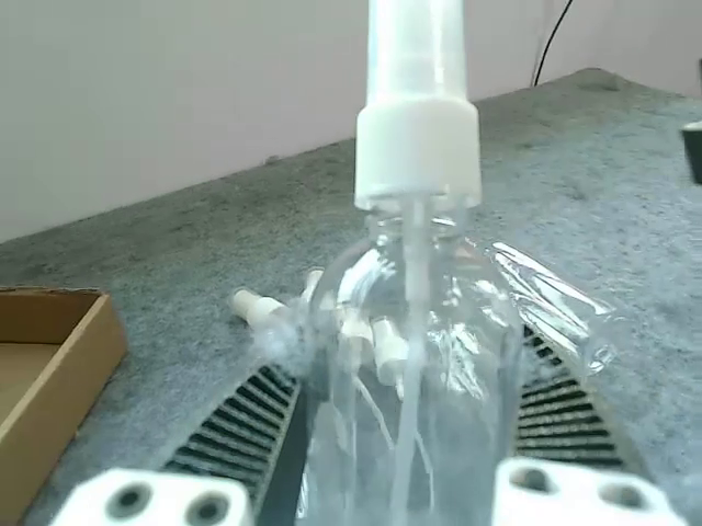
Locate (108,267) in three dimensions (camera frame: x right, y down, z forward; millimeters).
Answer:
(-178, 4, 365)

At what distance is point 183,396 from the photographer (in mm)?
265

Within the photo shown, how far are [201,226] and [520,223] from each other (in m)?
0.254

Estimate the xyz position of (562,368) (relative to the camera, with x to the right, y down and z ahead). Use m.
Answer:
(0.045, 0.022, 0.105)

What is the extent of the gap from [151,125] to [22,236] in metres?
0.139

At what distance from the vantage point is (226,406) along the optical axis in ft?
0.327

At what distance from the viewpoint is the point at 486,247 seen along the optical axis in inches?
14.11

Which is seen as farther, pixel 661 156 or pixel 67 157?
pixel 661 156

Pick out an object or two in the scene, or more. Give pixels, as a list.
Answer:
- clear bottle (406, 341)

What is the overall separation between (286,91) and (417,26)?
1.363 feet

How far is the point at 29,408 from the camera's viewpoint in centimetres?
21.4

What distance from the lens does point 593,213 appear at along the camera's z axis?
1.273ft

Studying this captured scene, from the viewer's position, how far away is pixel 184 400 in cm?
26.2

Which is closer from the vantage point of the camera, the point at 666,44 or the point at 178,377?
the point at 178,377

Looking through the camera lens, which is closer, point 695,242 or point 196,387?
point 196,387

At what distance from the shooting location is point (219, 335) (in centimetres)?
30.1

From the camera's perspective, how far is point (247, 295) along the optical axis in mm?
307

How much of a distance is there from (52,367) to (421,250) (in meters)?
0.213
